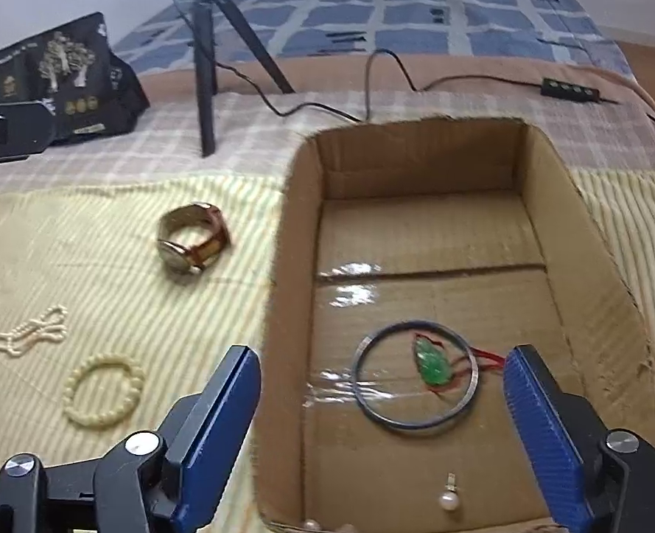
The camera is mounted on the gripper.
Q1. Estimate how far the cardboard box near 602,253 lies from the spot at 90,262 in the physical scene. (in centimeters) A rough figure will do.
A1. approx 37cm

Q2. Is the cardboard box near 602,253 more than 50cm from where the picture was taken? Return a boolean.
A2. false

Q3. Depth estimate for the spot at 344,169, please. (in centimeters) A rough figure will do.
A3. 33cm.

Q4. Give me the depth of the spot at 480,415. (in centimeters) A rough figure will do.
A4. Depth: 22cm.

